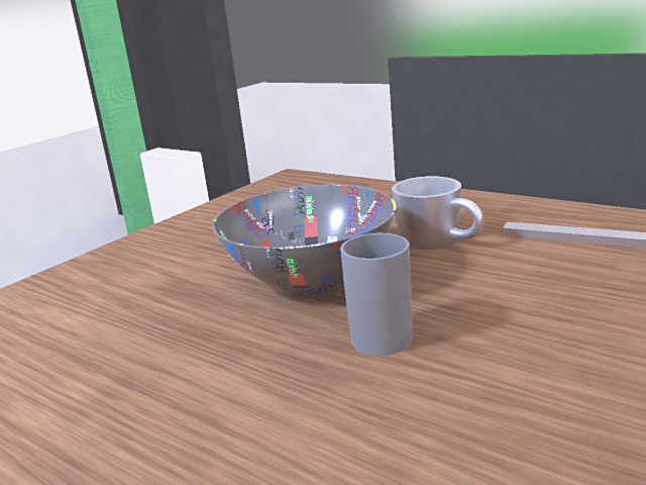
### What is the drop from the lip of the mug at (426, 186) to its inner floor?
5.7 centimetres.

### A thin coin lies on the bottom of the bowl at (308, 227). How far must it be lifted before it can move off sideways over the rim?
6.7 centimetres.

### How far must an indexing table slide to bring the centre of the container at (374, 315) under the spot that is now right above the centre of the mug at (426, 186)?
21.8 centimetres.

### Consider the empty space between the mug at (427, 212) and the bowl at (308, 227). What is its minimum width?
3.3 centimetres.

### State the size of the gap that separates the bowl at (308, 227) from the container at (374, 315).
2.1 centimetres.

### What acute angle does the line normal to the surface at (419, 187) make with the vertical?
87°.

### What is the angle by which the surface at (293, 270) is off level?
59°.

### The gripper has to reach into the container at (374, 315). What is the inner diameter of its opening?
4.8 centimetres.

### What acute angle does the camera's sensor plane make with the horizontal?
68°.

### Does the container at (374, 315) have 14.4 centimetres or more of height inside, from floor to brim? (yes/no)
No.

